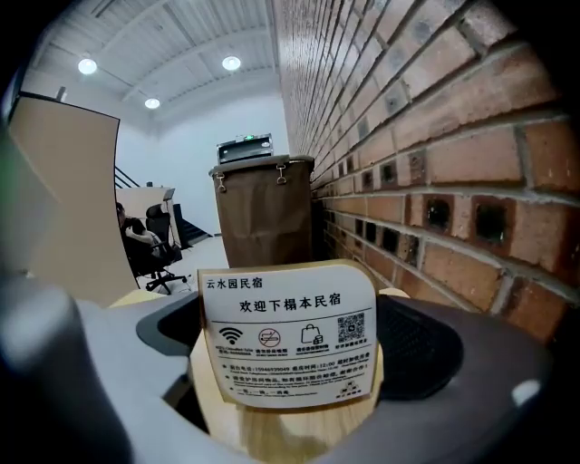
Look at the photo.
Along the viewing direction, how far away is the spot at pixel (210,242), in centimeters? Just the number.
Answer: 375.6
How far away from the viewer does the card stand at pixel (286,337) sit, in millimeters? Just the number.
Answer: 68
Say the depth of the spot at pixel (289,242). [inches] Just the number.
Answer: 19.3
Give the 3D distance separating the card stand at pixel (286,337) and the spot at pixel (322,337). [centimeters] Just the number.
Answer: 2.1
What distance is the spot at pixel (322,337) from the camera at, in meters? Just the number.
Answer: 0.067
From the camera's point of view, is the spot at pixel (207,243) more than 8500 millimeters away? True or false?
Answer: False.
